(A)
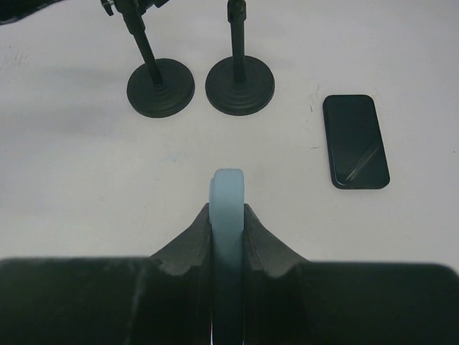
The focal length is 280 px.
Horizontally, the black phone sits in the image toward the right.
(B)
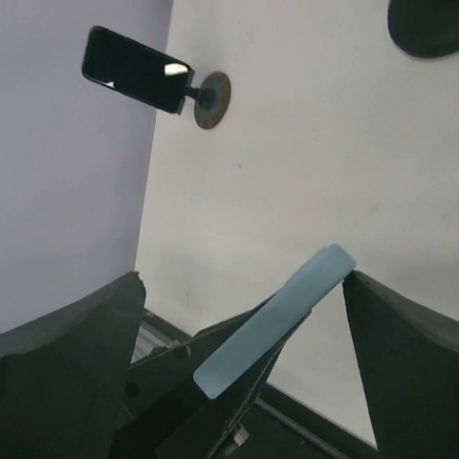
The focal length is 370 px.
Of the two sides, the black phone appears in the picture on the left.
